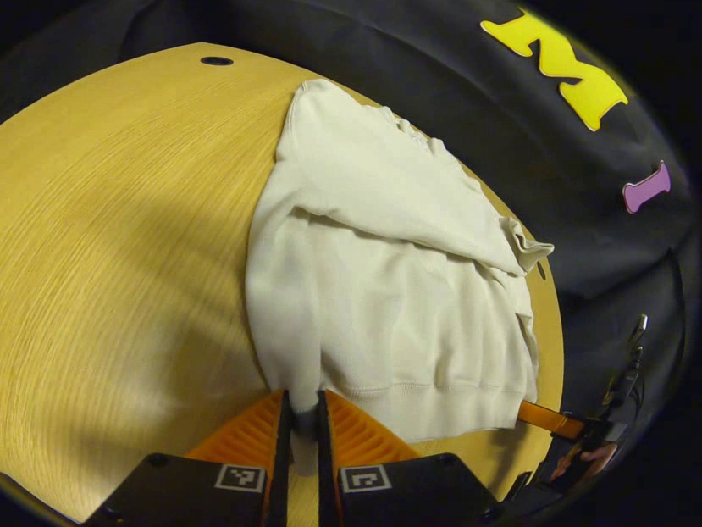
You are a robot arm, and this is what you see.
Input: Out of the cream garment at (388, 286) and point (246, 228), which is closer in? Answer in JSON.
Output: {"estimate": "point (246, 228)"}
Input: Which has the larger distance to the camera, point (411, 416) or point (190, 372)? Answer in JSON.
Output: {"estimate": "point (411, 416)"}
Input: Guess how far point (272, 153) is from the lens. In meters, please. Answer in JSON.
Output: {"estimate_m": 0.209}
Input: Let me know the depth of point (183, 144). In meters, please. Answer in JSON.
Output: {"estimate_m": 0.165}
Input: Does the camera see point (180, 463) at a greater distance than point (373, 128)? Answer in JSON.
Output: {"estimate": false}
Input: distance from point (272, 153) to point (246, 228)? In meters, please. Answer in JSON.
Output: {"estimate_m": 0.094}
